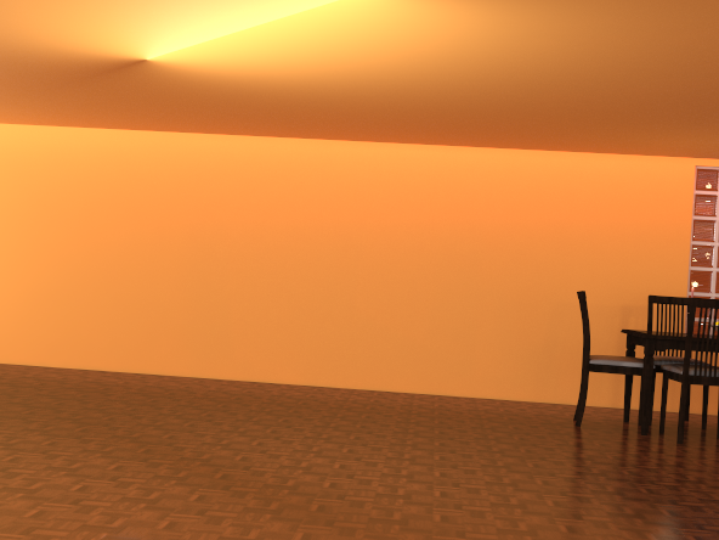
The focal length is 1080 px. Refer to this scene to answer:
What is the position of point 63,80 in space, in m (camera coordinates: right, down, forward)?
(-1.53, -0.98, 5.54)

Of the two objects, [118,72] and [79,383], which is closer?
[118,72]

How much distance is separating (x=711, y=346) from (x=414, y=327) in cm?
231

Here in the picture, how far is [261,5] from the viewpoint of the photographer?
374cm

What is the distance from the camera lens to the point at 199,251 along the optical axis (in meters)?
7.78

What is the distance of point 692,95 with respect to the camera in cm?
495

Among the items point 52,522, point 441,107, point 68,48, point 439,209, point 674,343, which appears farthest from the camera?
point 439,209

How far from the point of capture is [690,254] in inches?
297

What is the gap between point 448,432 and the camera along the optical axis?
5768 millimetres

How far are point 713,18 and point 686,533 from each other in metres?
1.72

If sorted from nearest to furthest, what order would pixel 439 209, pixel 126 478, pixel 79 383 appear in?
pixel 126 478, pixel 79 383, pixel 439 209

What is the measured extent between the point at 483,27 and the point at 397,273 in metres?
3.91

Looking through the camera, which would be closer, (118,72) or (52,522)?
(52,522)

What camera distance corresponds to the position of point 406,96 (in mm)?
5422

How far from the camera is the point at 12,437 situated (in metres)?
4.69

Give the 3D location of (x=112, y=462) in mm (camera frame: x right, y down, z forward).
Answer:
(-983, 766, 4247)

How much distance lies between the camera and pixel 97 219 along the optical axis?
784 cm

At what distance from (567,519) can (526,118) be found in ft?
8.98

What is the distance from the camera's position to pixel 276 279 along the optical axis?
7.74 meters

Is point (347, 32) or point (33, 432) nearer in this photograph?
point (347, 32)

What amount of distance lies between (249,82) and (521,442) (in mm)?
2292

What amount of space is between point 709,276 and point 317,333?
9.08 ft

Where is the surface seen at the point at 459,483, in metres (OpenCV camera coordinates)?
(0.40, 0.85, 4.30)
